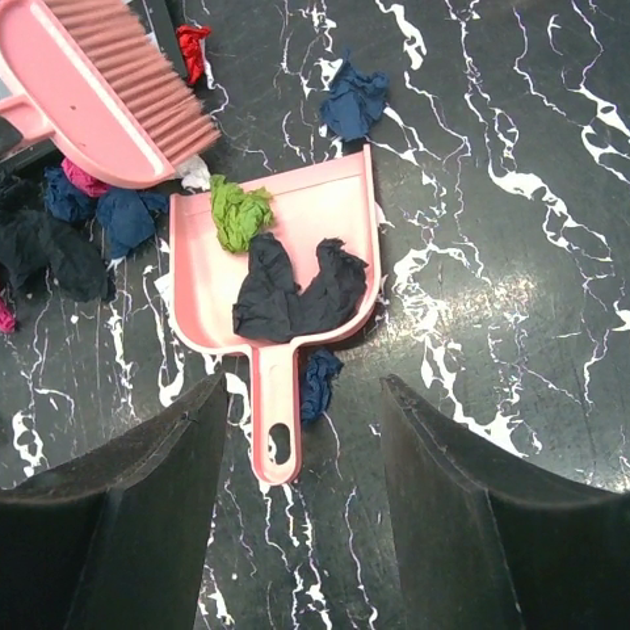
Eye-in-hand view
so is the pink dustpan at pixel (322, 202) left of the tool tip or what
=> no
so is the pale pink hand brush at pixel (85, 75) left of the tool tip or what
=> yes
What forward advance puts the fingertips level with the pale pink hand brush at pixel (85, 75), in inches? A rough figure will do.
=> Looks like 8 in.
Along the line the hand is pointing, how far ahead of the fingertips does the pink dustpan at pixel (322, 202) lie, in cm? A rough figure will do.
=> Still 20 cm.
